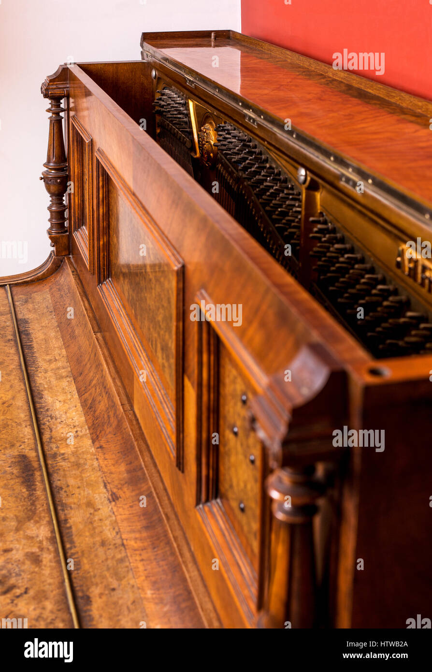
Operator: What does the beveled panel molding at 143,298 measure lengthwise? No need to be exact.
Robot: I make the beveled panel molding at 143,298 about 0.5 meters.
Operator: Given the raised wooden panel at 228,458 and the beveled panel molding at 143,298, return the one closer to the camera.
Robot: The raised wooden panel is nearer.
